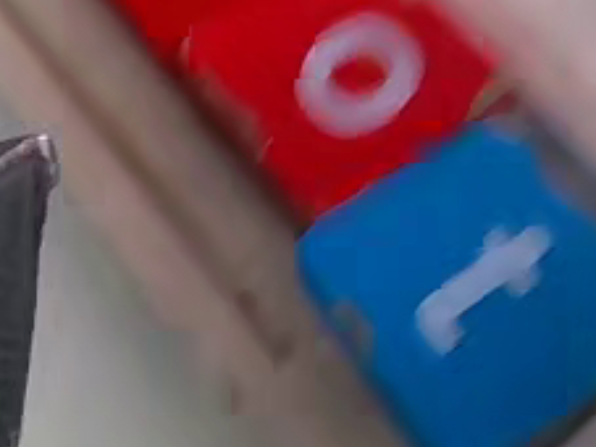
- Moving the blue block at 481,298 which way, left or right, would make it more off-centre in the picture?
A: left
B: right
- B
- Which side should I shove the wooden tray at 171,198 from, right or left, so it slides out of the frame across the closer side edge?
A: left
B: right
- B
